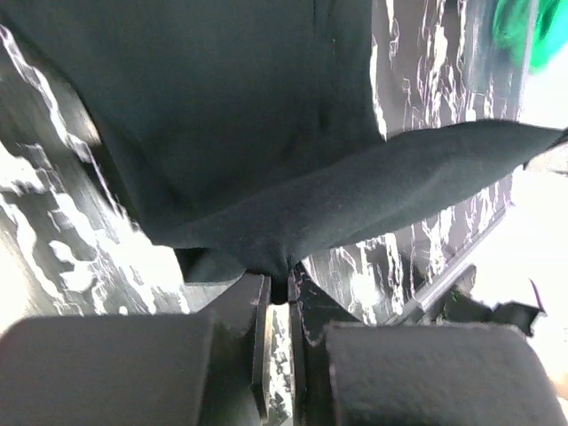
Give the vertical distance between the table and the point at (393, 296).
Roughly 0.0 cm.

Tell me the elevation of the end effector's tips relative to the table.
Roughly 14.0 cm.

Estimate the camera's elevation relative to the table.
Roughly 24.6 cm.

